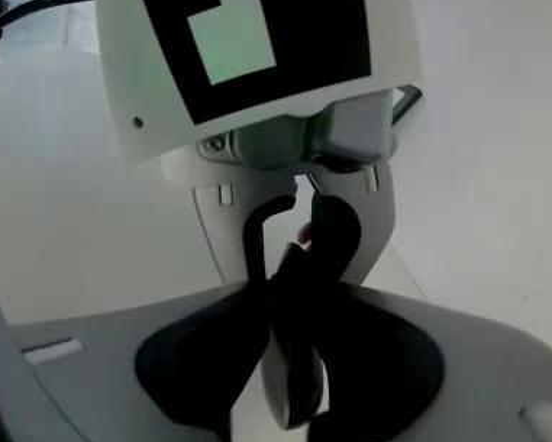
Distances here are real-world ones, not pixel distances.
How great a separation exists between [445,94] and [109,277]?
28.28 inches

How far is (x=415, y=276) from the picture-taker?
0.910 ft

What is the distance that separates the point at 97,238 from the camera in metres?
0.430

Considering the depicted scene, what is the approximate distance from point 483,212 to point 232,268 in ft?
0.927

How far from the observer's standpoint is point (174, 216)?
0.406m

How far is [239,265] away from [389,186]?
0.320ft

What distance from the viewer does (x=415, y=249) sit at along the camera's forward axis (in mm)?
279

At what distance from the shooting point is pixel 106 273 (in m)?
0.436

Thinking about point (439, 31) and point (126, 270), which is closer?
point (439, 31)

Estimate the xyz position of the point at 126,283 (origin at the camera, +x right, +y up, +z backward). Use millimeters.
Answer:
(-317, -144, -431)

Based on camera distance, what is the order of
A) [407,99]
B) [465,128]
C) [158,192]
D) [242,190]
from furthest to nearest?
[158,192] > [407,99] > [465,128] > [242,190]

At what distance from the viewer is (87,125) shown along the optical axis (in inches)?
15.90

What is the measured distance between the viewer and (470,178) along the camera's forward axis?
0.705ft

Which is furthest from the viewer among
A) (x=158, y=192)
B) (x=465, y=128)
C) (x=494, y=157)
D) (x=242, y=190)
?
(x=158, y=192)

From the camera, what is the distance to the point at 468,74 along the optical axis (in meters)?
0.195

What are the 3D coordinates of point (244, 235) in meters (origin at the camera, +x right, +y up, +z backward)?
(-0.018, -0.008, -0.122)

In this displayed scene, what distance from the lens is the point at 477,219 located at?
20.9 cm

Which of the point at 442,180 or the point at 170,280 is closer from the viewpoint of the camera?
the point at 442,180

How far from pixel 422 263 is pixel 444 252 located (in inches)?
1.33

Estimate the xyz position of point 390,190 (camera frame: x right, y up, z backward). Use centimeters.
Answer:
(6.7, 1.6, -11.8)

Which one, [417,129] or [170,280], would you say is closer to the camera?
[417,129]

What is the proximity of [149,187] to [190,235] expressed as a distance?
0.422 ft

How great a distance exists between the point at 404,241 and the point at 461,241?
8.0 centimetres
